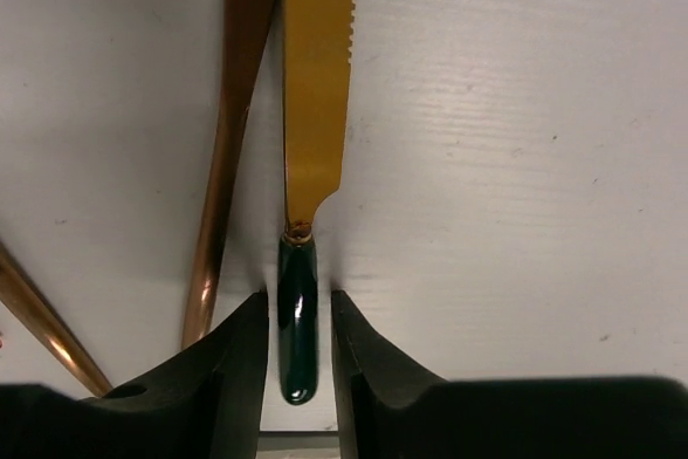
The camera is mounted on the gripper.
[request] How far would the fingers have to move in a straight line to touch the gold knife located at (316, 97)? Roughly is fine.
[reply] 7 centimetres.
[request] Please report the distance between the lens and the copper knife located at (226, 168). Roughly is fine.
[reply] 11 centimetres.
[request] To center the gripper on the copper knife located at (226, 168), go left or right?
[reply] Left.
